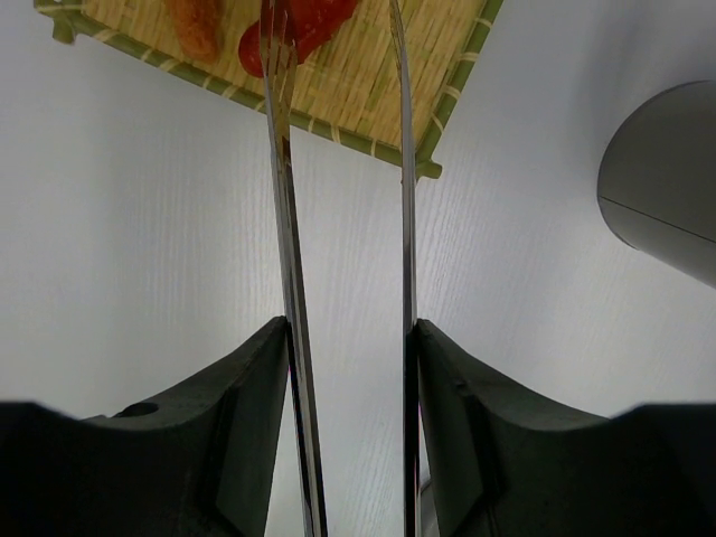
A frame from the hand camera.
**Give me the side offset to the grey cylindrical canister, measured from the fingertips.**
right 153 mm

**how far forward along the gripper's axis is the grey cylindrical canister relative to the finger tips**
101 mm

